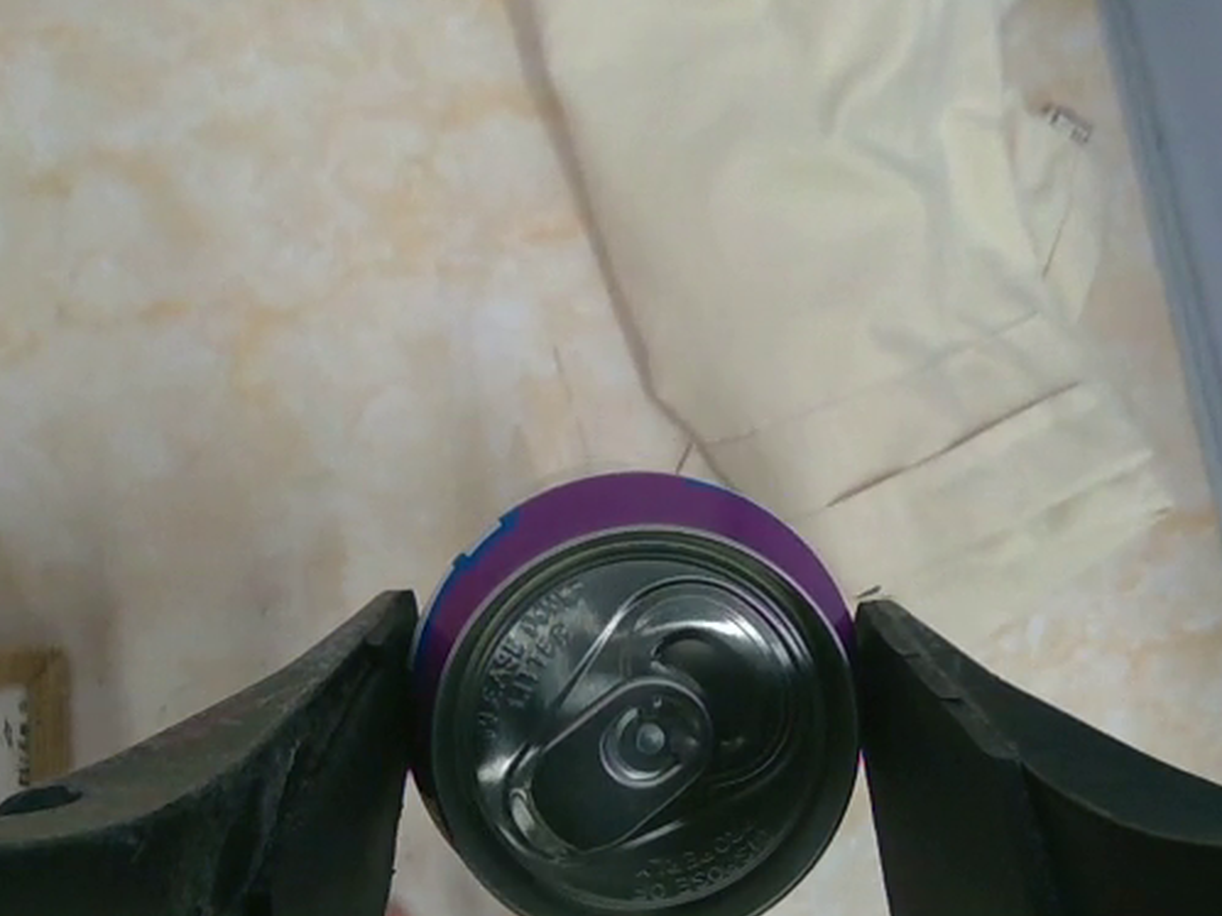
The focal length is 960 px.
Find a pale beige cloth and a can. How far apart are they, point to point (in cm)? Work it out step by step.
Pale beige cloth: at (853, 243), depth ≈ 34.5 cm
Can: at (635, 745), depth ≈ 12.2 cm
Difference in the image plane ≈ 13.8 cm
Depth difference = 34.5 − 12.2 = 22.3 cm
Straight-line distance = √(difference in the image plane² + depth difference²) = √(13.8² + 22.3²) = 26.2 cm
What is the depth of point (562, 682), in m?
0.121
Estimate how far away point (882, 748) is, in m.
0.127
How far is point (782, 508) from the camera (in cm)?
34.3
